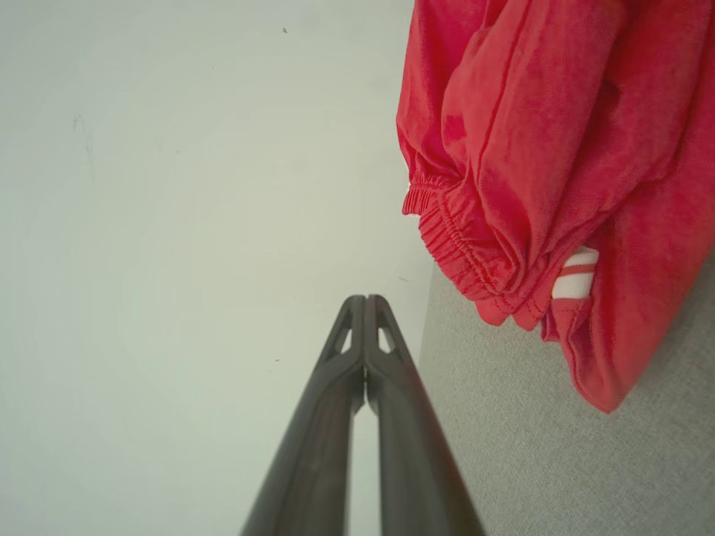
- range offset the spot at pixel <58, 430> behind the spot at pixel <608, 115>: 647 mm
- lens-to-spot at pixel <617, 426> distance: 145 mm
- the spot at pixel <669, 20> depth from viewpoint: 87 mm
